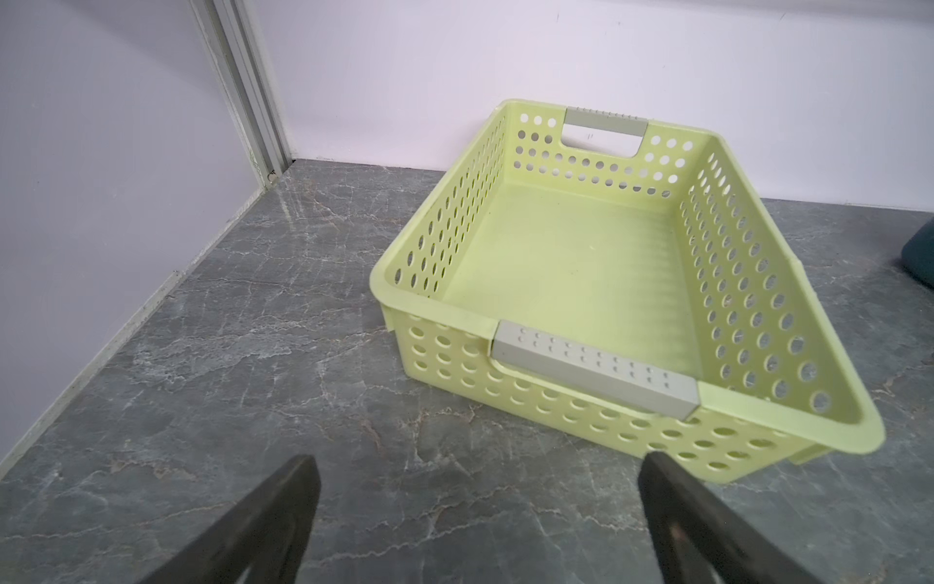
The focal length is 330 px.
<question>Determine whether the green basket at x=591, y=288 is within 10 centimetres of the end-effector fingertips. (Y/N)</question>
<answer>N</answer>
